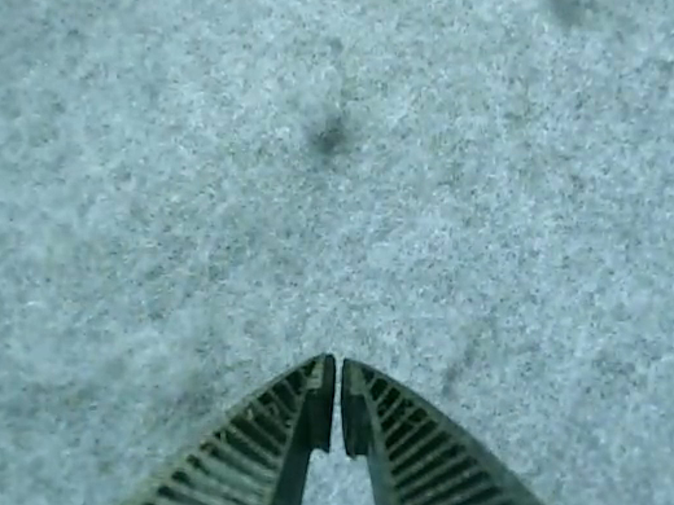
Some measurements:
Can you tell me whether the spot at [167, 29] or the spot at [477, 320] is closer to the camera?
the spot at [477, 320]
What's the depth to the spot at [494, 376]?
15.3 centimetres
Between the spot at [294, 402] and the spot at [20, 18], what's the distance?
18.3 centimetres
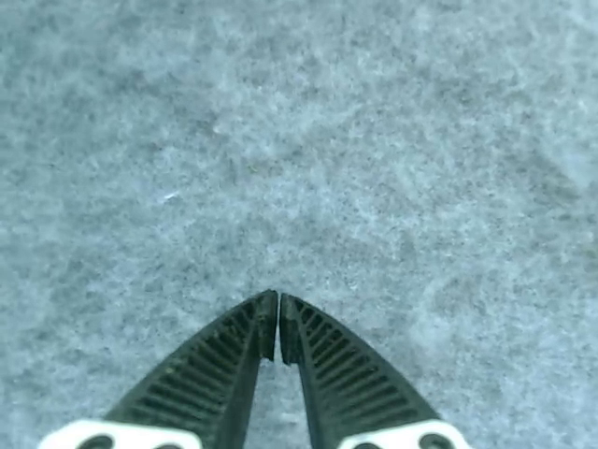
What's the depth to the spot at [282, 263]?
13.7 centimetres
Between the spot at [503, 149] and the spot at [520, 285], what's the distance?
4.5 centimetres
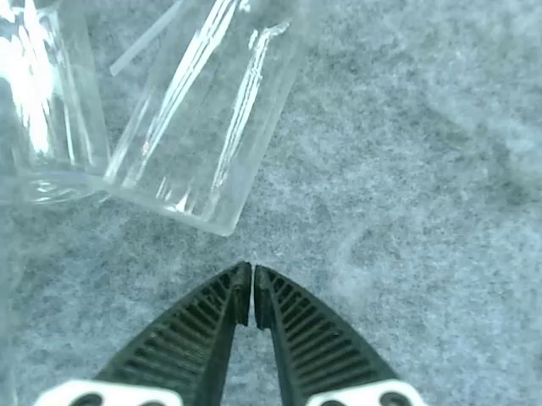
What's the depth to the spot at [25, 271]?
13.9 centimetres
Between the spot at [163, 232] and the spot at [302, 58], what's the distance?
8.3 centimetres
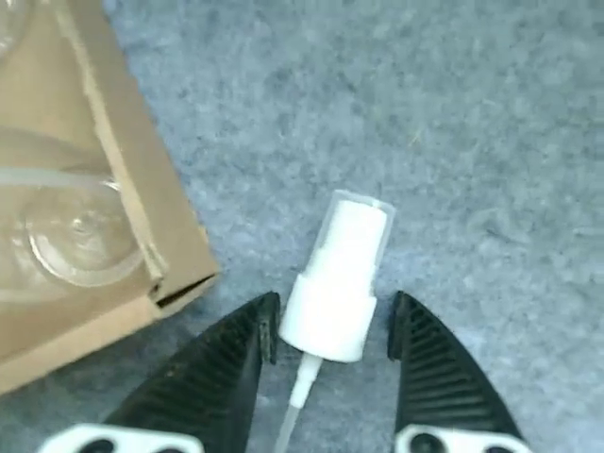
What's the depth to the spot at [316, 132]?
12.1 centimetres
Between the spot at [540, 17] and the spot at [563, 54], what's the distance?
1.2 centimetres
